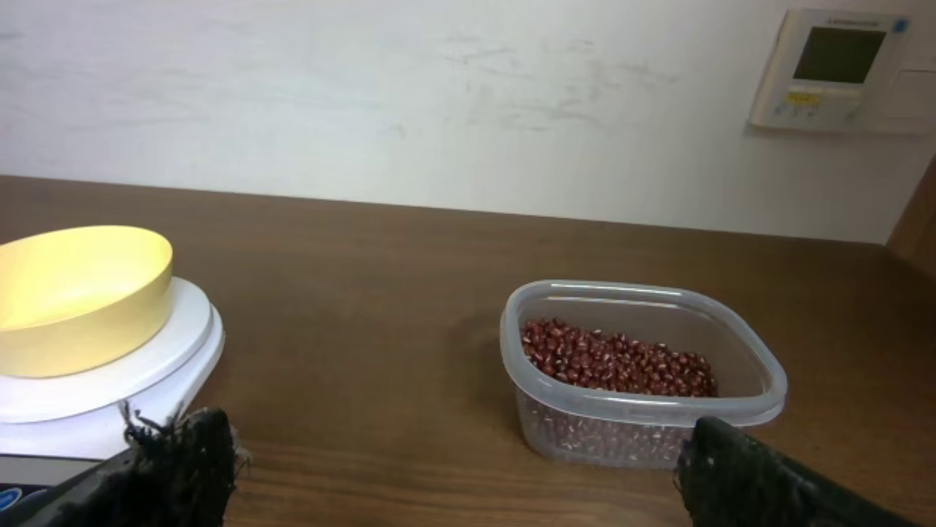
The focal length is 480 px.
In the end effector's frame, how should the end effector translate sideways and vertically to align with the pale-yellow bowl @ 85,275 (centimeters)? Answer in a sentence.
The in-plane displacement from the gripper axis to the pale-yellow bowl @ 85,275 amounts to 26.8 centimeters to the left and 7.5 centimeters down.
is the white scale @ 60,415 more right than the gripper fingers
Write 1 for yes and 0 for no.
0
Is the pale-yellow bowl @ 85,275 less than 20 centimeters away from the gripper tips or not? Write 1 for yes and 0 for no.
0
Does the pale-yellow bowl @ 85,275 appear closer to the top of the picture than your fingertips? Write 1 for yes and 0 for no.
1.
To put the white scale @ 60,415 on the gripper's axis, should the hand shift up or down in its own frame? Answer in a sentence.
To aim directly at the white scale @ 60,415, the end effector must shift, in its own frame, down.
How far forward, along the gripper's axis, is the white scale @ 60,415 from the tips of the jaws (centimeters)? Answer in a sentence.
Along the gripper's pointing direction, the white scale @ 60,415 lies ahead of the fingertips by 13.0 centimeters.
